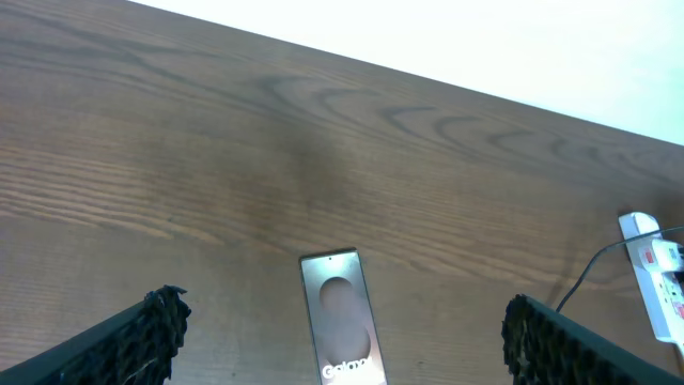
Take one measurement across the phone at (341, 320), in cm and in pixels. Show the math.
Physical size ~ 7.8 cm
Opposite edges: (310, 326), (372, 315)
Apparent size = sqrt((372 - 310)**2 + (326 - 315)**2) = 63 px
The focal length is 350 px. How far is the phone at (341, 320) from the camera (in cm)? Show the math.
Distance = focal length * physical size / apparent size = 350 * 7.8 / 63 = 43.3 cm
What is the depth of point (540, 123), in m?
0.658
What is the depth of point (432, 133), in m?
0.575
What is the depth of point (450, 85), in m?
0.633
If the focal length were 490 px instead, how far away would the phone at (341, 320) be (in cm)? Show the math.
Distance = focal length * physical size / apparent size = 490 * 7.8 / 63 = 60.7 cm
